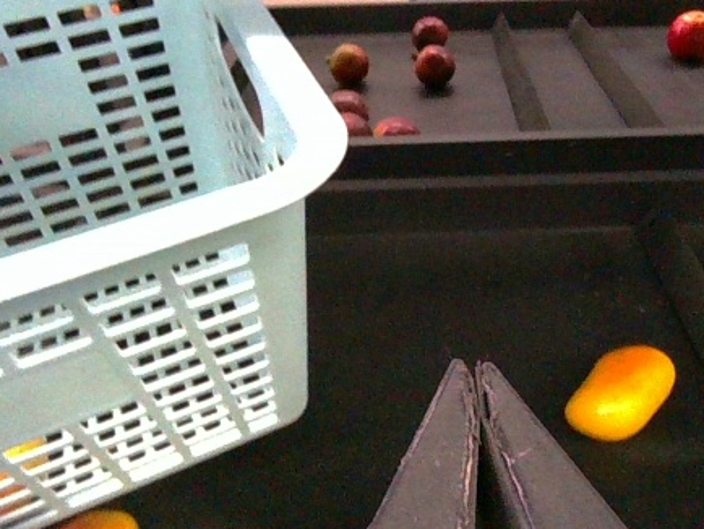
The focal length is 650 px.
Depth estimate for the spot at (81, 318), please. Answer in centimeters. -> Close to 23 cm.
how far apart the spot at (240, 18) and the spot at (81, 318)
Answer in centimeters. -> Just about 16 cm.
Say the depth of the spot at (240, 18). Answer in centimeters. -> 30 cm, roughly.
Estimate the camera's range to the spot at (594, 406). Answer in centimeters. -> Roughly 56 cm.
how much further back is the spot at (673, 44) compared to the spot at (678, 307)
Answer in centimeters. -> 57 cm more distance.
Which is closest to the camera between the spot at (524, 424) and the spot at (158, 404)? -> Closer: the spot at (524, 424)
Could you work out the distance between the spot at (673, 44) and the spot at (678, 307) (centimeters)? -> I get 82 cm.
